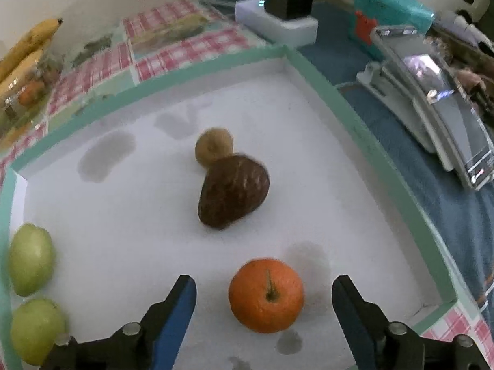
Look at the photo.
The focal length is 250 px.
> The small brown fruit at (x=214, y=144) or the orange at (x=266, y=291): which one is nearer the camera?
1: the orange
2: the small brown fruit
1
> The white power strip at (x=296, y=32) or the white tray at (x=113, y=184): which one is nearer the camera?
1: the white tray
2: the white power strip
1
> how wide would u say the orange at (x=266, y=291) is
1: 6 centimeters
2: 3 centimeters
3: 11 centimeters
4: 21 centimeters
2
> Depth of the phone at (x=458, y=133) from the viewer?
1: 15 centimeters
2: 8 centimeters
1
